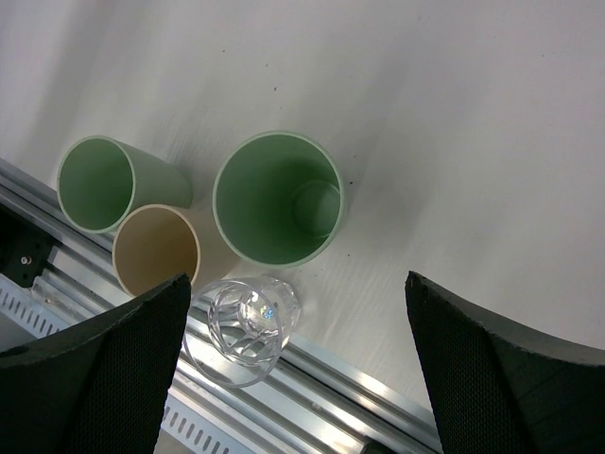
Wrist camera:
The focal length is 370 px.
How much further along its pointing direction must the tool tip go to reach the level of the larger mint-green cup seen at [278, 198]? A rough figure will do. Tell me briefly.

15 centimeters forward.

How big is the sideways gap from the hand to the beige cup seen at [163, 241], and which way? A rough figure will do. Tell me briefly.

Maybe 12 centimeters left.

Would a 24 centimeters advance of the TCP along its approach vector fall short of the beige cup seen at [163, 241]?

nope

The larger mint-green cup seen at [278, 198]: left or right of the hand? Tell me briefly.

Should be left.

